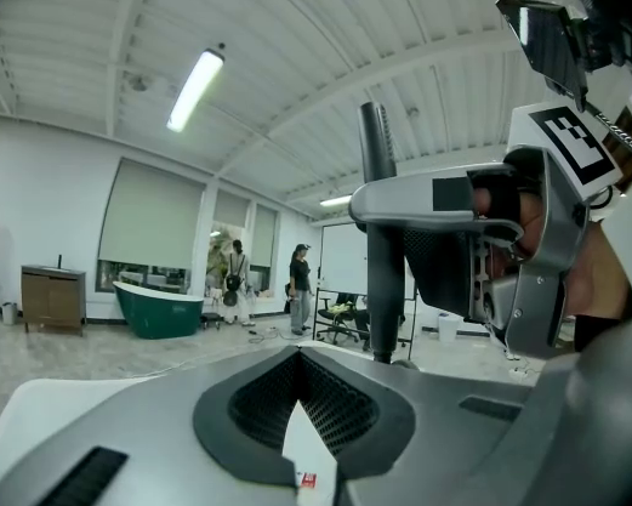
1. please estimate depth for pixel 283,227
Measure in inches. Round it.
170 in
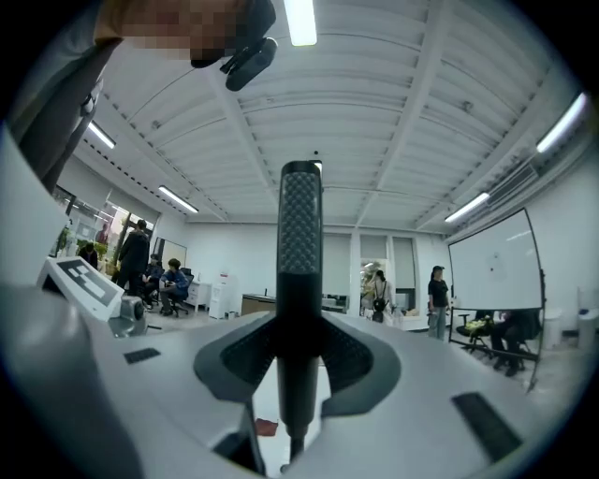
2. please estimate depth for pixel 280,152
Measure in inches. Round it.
72 in
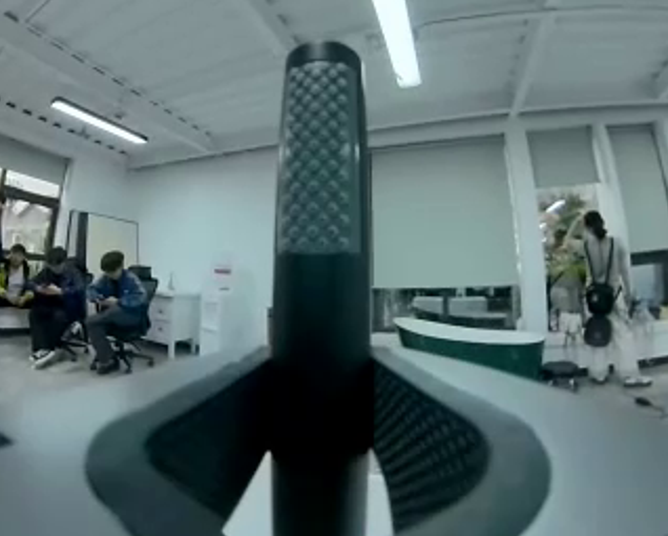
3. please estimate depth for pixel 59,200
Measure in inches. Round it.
146 in
